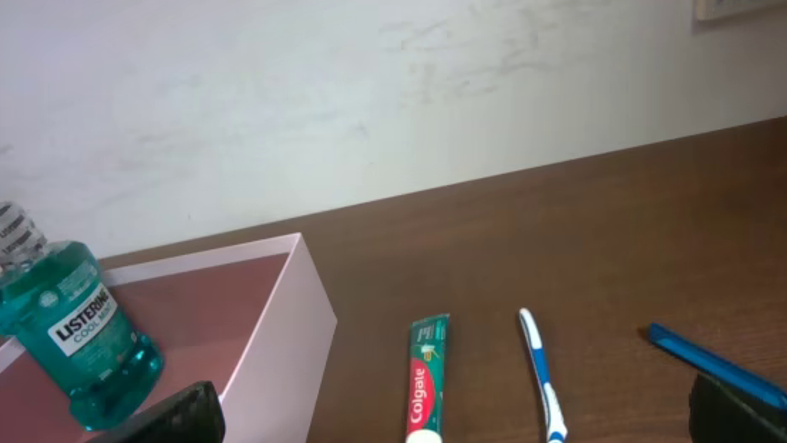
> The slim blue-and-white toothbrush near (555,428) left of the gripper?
no
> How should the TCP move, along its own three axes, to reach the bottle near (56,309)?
left: 26.3 cm; down: 10.2 cm; forward: 18.7 cm
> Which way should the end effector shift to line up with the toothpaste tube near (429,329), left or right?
left
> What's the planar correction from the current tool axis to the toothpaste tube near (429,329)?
left: 1.2 cm; down: 14.4 cm
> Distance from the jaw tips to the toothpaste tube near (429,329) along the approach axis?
22.4 cm
